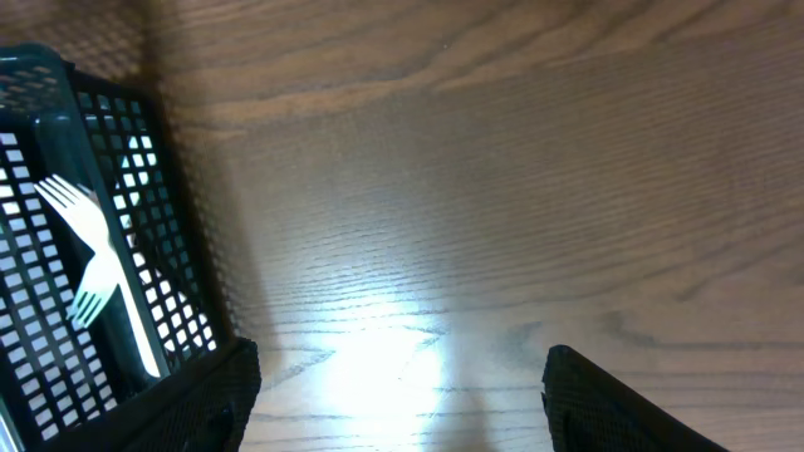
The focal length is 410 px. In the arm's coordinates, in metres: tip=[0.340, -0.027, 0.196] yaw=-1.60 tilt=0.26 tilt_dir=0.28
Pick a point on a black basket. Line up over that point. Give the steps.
Black basket: pixel (82, 133)
Where the gripper would land: (422, 221)
Gap right in the image ≈ -0.186 m
Gap up in the image ≈ 0.061 m
Image right, in the arm's axes = (cos(yaw), sin(yaw)) = (cos(-1.60), sin(-1.60)) = (-0.029, -1.000)
Image up, in the arm's axes = (-sin(yaw), cos(yaw)) = (1.000, -0.029)
Move = gap right × image right + gap up × image up = -0.186 × (-0.029, -1.000) + 0.061 × (1.000, -0.029) = (0.066, 0.184) m
Goal = tip + move = (0.340, -0.027) + (0.066, 0.184) = (0.406, 0.157) m
Length of the move = √(0.066² + 0.184²) = 0.195 m
Lined up before moving (within 0.02 m)? 0.195 ≥ 0.02, so no
